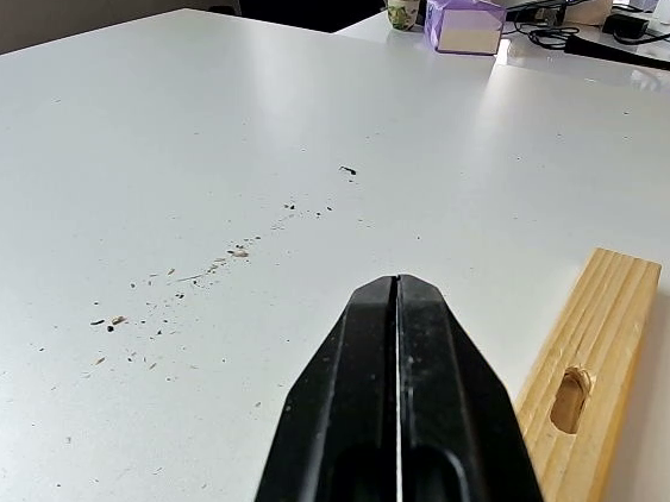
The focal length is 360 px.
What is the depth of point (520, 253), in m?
0.226
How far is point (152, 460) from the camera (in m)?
0.130
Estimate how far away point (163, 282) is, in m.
0.190
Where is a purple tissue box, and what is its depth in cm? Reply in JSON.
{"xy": [463, 25], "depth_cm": 52.2}
